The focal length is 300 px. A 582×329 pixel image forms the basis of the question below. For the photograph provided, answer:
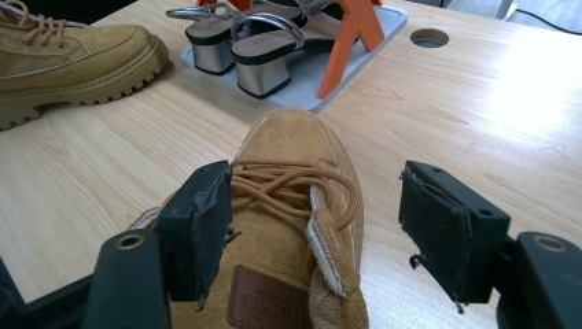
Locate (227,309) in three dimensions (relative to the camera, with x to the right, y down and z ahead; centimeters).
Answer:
(-2.5, 5.8, 11.9)

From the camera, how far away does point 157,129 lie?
35.6 cm

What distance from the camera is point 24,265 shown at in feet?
0.876

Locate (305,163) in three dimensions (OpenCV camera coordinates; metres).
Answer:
(0.010, -0.001, 0.195)

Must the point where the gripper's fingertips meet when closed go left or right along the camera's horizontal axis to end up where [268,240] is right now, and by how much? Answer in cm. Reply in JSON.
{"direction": "left", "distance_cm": 2.1}

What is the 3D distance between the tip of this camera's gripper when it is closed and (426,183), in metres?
0.039

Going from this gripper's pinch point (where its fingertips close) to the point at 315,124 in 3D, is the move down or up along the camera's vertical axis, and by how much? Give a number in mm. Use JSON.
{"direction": "up", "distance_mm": 41}

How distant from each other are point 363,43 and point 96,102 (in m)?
0.359

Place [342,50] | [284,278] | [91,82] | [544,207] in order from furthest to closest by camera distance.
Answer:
[91,82] > [342,50] > [544,207] > [284,278]

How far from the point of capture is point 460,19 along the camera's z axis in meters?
0.421

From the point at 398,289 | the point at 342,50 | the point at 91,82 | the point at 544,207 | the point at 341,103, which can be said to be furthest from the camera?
the point at 91,82

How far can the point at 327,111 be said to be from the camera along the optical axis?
1.114 ft

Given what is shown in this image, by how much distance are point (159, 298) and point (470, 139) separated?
31.8cm

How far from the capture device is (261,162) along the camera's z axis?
0.193 m

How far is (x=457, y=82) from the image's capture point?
13.52 inches

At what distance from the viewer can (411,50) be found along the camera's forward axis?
392mm

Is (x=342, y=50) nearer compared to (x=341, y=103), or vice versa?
(x=342, y=50)

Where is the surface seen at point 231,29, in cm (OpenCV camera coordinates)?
(-6.9, -15.9, 34.9)

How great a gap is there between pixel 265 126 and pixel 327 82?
0.398 feet

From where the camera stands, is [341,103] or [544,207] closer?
[544,207]

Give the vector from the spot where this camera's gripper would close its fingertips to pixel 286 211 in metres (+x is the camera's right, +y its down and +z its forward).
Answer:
(-0.011, 0.018, 0.057)

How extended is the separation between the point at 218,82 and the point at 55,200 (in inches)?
8.98

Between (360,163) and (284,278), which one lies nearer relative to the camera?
(284,278)

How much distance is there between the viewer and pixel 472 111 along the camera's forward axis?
31.5 cm

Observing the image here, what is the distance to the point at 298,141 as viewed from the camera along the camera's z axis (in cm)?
22.3

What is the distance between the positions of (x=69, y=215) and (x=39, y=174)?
3.37 inches

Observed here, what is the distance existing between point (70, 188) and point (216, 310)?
29.5cm
